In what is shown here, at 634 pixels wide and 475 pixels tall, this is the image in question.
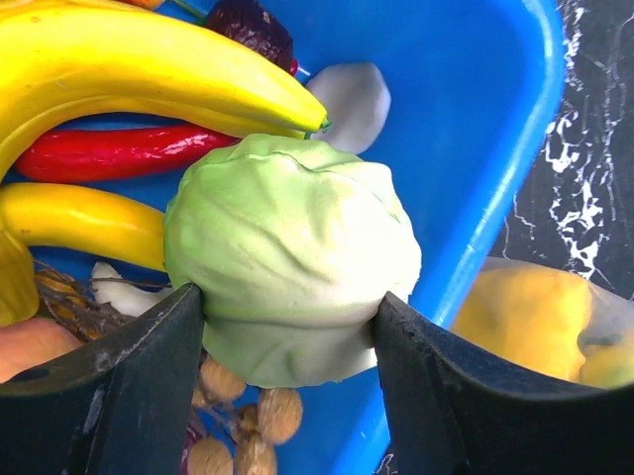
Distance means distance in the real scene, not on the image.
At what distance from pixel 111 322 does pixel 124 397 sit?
0.156m

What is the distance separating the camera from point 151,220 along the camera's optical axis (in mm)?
221

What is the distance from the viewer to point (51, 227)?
200mm

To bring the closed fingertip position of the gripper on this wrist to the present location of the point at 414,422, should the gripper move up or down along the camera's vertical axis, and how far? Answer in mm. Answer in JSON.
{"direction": "down", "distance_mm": 17}

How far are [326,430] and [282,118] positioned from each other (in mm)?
136

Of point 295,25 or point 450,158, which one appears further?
point 295,25

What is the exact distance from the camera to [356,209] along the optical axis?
0.124 meters

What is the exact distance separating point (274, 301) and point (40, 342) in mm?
128

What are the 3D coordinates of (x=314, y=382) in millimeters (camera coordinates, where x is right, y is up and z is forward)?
(-1, -46, 136)

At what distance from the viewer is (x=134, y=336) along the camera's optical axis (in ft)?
0.310

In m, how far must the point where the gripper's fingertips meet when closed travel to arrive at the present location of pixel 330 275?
0.033

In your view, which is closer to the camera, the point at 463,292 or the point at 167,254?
the point at 167,254

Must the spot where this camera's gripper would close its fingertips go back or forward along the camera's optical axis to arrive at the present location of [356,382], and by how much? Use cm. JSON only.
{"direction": "forward", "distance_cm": 3.4}

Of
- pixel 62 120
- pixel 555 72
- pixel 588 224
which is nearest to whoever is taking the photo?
pixel 555 72

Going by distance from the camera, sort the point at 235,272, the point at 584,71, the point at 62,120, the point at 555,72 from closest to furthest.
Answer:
the point at 235,272 < the point at 555,72 < the point at 62,120 < the point at 584,71

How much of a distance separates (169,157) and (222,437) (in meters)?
0.151

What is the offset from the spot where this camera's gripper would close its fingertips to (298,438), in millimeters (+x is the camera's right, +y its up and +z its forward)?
(2, -75, 52)

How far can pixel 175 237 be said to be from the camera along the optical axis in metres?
0.133

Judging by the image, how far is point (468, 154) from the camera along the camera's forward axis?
7.08 inches

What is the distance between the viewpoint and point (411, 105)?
21.8 cm

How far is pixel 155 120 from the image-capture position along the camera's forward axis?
220mm

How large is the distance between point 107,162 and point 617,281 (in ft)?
1.324

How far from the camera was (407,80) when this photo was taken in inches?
8.55

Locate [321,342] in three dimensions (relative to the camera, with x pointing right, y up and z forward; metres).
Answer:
(0.001, -0.032, 0.128)

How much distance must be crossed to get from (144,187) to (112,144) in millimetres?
36

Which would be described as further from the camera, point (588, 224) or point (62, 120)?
point (588, 224)

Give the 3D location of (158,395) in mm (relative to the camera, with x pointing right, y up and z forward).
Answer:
(-34, -34, 90)
